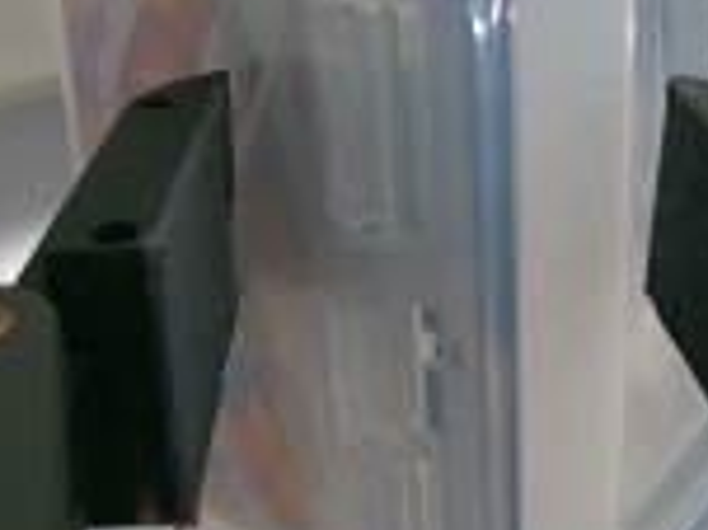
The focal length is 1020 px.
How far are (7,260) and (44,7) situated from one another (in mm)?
94

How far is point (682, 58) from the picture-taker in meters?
0.14

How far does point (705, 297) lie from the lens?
0.319 feet

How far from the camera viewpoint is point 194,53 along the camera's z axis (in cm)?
12.8

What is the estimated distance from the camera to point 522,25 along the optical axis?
95 millimetres

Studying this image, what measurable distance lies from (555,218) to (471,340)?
0.02 m

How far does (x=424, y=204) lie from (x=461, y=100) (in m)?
0.01

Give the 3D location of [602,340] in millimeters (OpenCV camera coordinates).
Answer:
(30, 9, 125)

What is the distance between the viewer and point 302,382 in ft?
0.41

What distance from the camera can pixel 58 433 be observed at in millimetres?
66

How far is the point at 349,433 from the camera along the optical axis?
120 mm

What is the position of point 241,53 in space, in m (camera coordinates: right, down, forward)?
(-0.013, -0.024, 0.116)

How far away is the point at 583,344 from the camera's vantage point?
0.390 ft

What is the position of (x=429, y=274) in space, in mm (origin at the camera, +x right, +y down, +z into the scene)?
(8, 1, 102)

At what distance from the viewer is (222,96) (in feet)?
0.35

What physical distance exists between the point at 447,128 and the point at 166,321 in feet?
0.10

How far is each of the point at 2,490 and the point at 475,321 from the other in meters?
0.05
